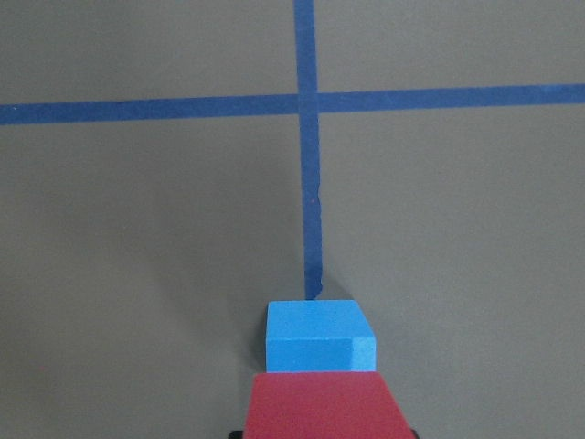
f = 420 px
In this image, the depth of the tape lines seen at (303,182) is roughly 226 mm.
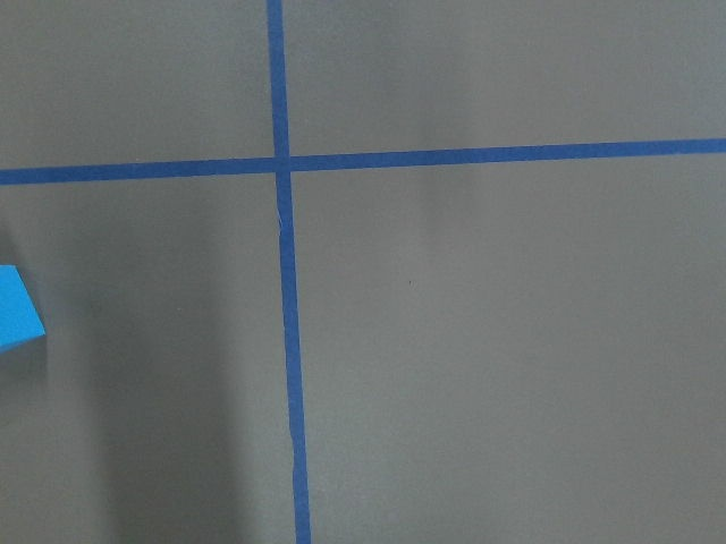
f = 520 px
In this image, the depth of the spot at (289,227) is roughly 350 mm.
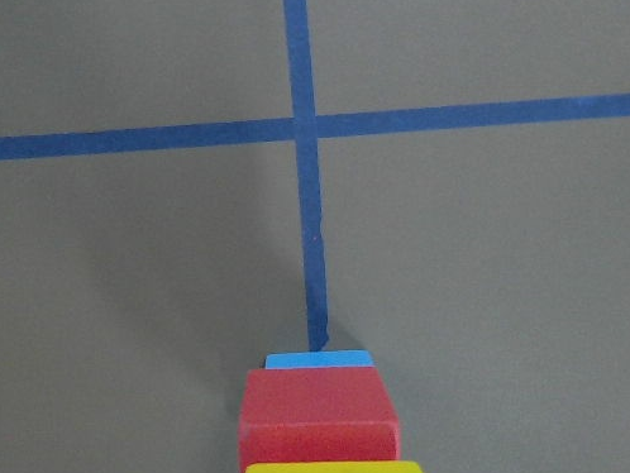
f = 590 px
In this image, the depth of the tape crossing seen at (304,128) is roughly 268 mm.
